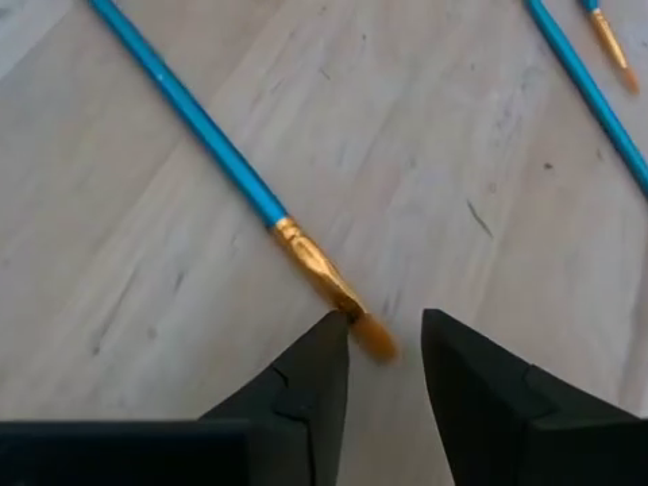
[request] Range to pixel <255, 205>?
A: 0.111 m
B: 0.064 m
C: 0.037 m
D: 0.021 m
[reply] A
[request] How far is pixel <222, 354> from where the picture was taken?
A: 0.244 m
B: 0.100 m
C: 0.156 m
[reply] B
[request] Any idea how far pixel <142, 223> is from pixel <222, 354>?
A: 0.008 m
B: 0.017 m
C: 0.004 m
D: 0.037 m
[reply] D
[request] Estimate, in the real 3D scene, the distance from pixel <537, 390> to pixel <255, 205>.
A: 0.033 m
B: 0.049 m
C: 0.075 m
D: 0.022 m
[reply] C
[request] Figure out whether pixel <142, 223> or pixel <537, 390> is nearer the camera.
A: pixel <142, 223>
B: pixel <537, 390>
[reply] B
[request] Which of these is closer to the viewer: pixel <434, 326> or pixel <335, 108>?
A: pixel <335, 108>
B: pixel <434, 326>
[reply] B
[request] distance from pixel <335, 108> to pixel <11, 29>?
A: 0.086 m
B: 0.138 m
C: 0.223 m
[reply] A
